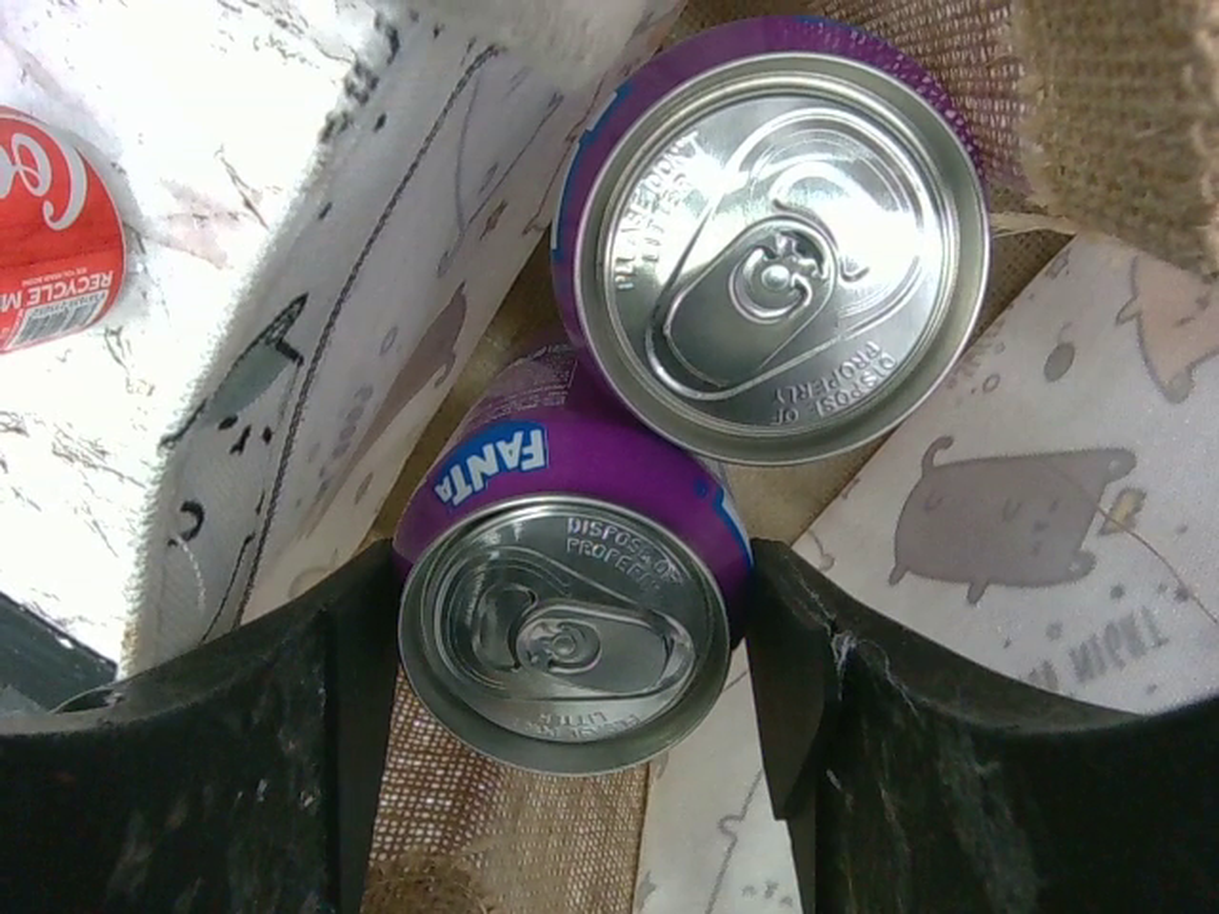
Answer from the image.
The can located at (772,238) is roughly 5.5 centimetres across.
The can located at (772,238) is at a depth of 9.6 centimetres.
